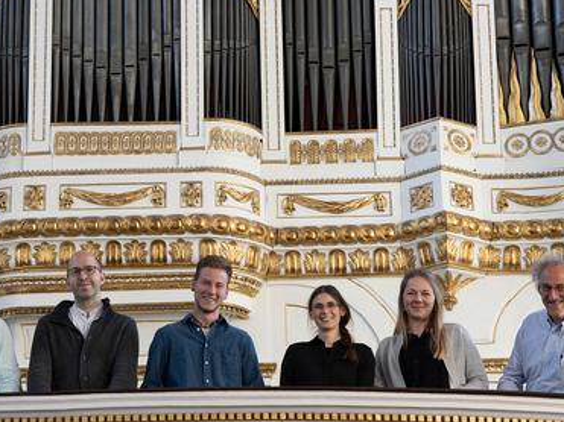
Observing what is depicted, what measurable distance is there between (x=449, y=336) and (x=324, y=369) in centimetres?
61

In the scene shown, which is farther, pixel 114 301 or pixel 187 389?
pixel 114 301

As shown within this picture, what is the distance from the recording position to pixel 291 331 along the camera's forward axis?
1442 cm

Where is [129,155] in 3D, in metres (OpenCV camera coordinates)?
(-0.98, -0.36, 14.49)

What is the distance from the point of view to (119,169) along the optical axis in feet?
47.4

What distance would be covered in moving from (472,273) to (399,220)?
59 cm

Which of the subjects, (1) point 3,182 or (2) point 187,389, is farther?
(1) point 3,182

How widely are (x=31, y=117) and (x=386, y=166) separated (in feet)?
7.64

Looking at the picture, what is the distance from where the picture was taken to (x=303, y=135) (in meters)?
14.8

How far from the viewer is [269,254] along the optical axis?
14.5 meters

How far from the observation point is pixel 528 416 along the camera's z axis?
1036 cm

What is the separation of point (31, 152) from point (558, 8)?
360 cm

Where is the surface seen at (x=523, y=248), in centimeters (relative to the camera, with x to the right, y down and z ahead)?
(153, 24, 1441)

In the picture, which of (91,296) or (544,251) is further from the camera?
(544,251)

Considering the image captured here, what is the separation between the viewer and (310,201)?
48.0 feet

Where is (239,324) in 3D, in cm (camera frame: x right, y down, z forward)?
(-27, 72, 1437)

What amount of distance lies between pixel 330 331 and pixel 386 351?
36 cm

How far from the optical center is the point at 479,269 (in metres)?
14.4

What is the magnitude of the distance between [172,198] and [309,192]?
0.92 metres

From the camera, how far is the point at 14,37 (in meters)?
14.9

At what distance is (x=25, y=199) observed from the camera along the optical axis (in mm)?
14391
